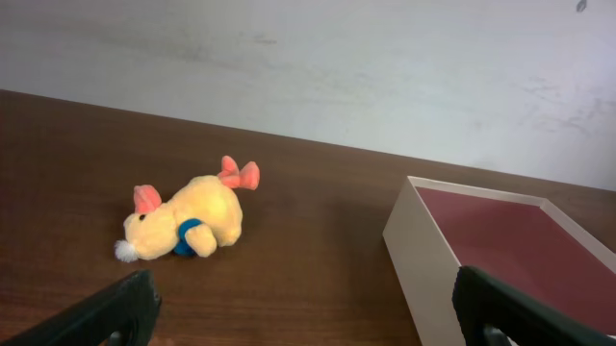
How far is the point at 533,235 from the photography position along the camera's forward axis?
1.305 feet

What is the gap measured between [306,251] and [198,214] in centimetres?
12.6

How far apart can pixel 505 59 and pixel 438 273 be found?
19.33 inches

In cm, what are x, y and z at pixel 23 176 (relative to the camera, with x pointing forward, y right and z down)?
(36.3, -33.5, 0.3)

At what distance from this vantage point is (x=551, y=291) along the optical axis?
0.365 m

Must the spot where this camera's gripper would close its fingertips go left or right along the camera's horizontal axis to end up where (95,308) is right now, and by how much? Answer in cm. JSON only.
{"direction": "left", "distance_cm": 4.7}

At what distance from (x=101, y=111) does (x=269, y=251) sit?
429 mm

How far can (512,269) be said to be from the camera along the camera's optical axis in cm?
40.2

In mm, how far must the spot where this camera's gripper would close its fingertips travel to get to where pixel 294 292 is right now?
224

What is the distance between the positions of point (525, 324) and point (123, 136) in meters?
0.549

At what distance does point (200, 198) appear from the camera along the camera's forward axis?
30.8cm

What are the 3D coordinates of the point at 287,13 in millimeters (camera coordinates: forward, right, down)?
(515, -36, -265)

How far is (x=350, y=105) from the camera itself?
1.972 feet

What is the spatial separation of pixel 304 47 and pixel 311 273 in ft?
1.279

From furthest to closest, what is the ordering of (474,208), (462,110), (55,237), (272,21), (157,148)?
(462,110), (272,21), (157,148), (474,208), (55,237)

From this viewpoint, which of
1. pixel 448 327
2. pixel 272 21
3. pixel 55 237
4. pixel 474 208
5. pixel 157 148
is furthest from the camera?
pixel 272 21

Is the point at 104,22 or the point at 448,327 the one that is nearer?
the point at 448,327

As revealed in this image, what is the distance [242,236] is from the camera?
354 millimetres

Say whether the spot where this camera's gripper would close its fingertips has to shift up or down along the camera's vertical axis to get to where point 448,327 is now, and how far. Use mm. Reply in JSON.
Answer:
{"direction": "down", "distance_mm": 93}

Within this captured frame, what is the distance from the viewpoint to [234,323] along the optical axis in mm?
263

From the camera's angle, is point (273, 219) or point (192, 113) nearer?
point (273, 219)

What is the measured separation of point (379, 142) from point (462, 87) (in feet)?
0.612

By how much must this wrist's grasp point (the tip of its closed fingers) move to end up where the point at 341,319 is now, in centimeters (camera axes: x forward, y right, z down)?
(19.3, 3.1, 10.1)

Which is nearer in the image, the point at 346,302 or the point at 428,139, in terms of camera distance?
the point at 346,302

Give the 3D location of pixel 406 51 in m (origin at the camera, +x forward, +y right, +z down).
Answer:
(0.557, 0.175, -0.220)

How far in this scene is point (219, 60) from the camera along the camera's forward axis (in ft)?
1.785

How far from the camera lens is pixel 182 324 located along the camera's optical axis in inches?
9.93
